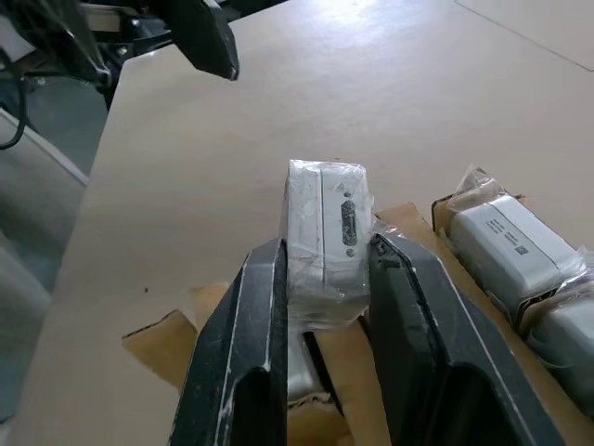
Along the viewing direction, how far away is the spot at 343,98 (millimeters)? 291 mm
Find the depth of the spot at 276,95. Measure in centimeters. 32.3 cm
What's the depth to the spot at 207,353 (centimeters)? 6.1 cm
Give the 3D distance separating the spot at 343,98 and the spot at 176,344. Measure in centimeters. 22.5 cm
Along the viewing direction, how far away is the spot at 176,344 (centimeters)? 14.0 cm
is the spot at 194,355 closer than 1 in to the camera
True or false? false
